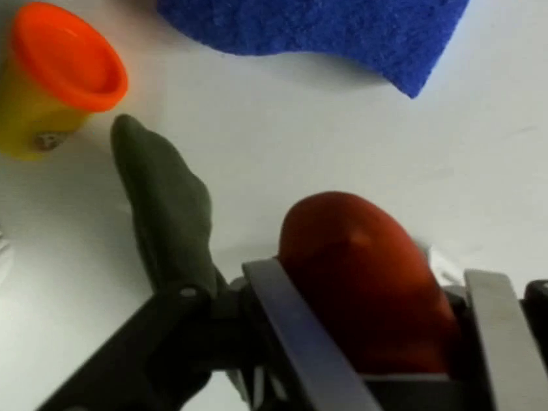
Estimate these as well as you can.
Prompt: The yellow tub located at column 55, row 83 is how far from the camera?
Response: 17.5cm

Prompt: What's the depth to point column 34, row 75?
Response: 17.2cm

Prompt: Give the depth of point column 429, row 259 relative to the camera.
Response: 23.0cm

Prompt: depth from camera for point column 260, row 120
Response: 21.7cm

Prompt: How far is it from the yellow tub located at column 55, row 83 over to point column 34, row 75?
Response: 0.8cm

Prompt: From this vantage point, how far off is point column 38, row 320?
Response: 28.5cm

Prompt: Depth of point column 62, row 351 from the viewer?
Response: 29.1cm

